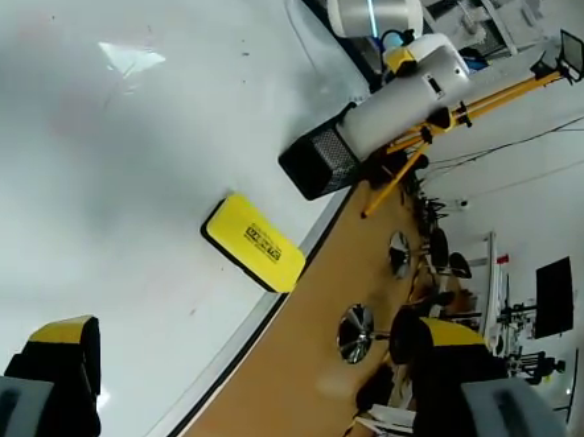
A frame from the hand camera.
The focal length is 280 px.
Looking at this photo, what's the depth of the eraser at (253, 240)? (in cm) About 26.5 cm
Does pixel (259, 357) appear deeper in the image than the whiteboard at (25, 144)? Yep
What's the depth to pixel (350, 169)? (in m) About 0.301 m
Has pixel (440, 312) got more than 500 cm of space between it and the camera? Nope
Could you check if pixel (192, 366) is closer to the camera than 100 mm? Nope
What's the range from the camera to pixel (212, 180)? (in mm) About 277 mm
